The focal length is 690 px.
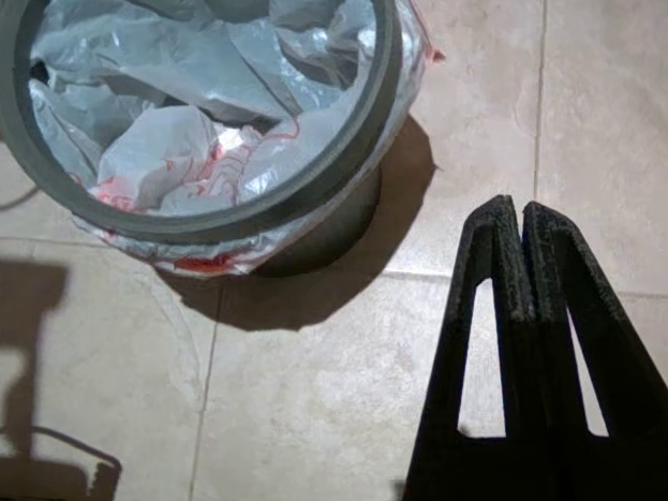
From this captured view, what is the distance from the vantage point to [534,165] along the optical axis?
2.274ft

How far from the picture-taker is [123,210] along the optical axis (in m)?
0.446

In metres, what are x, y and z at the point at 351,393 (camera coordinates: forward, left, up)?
(0.676, -0.019, -0.138)

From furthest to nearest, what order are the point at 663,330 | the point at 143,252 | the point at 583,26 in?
the point at 583,26
the point at 663,330
the point at 143,252

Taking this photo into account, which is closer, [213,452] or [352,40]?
[352,40]

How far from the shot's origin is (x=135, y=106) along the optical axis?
534mm

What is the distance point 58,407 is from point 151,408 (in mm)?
88

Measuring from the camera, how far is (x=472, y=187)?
699 mm

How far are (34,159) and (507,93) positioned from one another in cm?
45.6

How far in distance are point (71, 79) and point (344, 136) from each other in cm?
20.2

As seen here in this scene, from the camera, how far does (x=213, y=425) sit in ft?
2.255

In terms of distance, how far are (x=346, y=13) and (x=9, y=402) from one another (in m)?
0.499

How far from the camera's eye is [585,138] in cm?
69.0

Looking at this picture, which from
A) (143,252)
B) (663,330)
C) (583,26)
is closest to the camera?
(143,252)

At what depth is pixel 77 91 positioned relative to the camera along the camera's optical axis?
0.500 meters

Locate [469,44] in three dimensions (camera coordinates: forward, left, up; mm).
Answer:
(725, -146, 224)

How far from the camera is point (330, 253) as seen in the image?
0.662m

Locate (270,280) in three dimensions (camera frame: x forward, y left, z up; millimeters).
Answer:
(709, 60, -29)

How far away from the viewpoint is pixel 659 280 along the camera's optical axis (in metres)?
0.654

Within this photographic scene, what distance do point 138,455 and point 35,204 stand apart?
273 mm

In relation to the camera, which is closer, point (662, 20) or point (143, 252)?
point (143, 252)

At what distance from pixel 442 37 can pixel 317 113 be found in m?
0.328
